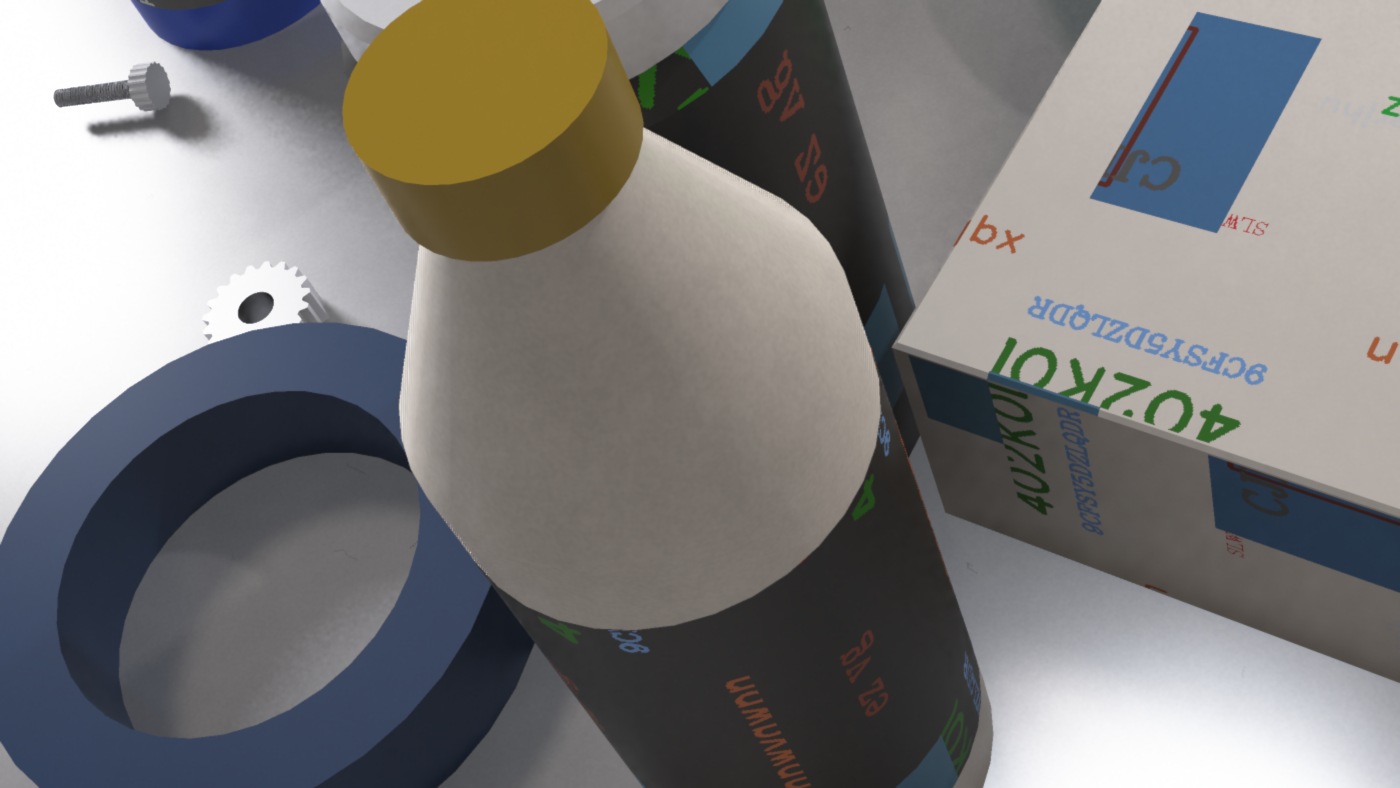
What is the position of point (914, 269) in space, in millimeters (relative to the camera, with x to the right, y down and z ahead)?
(44, -26, 394)

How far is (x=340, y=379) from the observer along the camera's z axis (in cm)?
38.7

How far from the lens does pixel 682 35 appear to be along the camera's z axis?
0.861 ft

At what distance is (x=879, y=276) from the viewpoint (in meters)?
0.33

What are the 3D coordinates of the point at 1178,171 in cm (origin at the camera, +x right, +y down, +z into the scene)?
(8.0, -3.7, 31.9)

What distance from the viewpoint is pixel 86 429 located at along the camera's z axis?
0.40 m

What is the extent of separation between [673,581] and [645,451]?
0.02 meters

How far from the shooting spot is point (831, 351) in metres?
0.23

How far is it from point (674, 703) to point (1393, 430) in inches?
4.49

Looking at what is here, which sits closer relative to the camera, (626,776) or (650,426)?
(650,426)

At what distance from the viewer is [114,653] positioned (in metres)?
0.39

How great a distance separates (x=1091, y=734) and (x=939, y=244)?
0.372ft

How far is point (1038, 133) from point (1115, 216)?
24mm

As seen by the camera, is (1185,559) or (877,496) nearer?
(877,496)

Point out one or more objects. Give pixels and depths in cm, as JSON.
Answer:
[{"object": "bottle", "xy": [658, 420], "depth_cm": 22.0}, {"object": "bolt", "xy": [137, 88], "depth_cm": 47.8}]

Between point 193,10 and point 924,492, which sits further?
point 193,10

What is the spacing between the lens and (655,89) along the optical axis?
26.6 cm

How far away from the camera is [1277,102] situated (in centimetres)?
32.2
